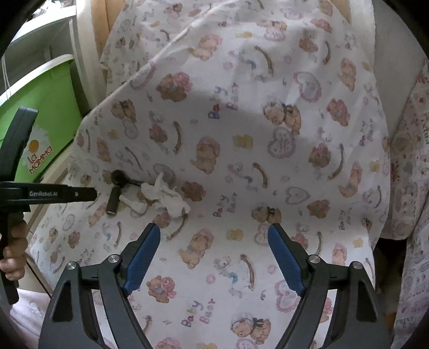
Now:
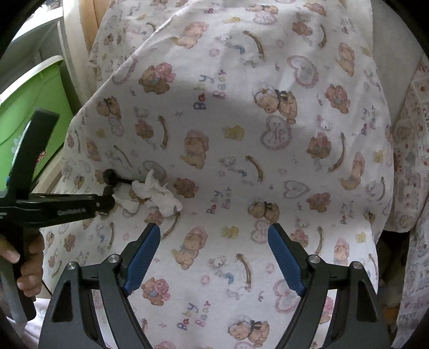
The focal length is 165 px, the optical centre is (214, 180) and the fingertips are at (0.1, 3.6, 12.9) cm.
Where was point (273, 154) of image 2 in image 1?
[278, 162]
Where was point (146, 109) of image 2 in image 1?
[162, 115]
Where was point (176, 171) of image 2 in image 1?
[185, 175]
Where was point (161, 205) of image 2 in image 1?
[169, 206]
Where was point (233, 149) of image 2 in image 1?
[241, 157]
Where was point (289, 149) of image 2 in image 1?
[293, 157]
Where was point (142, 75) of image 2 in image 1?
[160, 82]
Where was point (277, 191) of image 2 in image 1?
[280, 196]
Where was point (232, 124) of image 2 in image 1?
[242, 134]
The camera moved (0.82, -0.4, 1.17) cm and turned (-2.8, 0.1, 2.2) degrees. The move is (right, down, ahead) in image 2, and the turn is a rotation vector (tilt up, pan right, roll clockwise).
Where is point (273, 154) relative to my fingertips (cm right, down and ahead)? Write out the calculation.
Match in image 1: (278, 162)
Lens distortion: small
Corrected for the turn = (278, 162) rotated by (2.8, -0.1, -2.2) degrees = (277, 151)
Shift in x = 277 - 273 = 4 px, too small to triangulate
Depth by eye ≈ 13.5 cm
Right of the camera ≈ 5.1 cm
Down from the camera ≈ -2.3 cm
Offset = (right, down, depth) - fingertips = (5.1, -2.3, 13.5) - (0.1, 3.6, 12.9) = (5.0, -5.9, 0.6) cm
Is that point where the fingertips would close? no
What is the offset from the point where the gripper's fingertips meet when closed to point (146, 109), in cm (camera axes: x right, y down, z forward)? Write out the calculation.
Match in image 1: (162, 115)
Lens distortion: too large to triangulate
Depth by eye ≈ 13.3 cm
Right of the camera ≈ -6.3 cm
Down from the camera ≈ -6.6 cm
Offset = (right, down, depth) - fingertips = (-6.3, -6.6, 13.3) - (0.1, 3.6, 12.9) = (-6.4, -10.2, 0.4) cm
Is that point where the fingertips would close? no
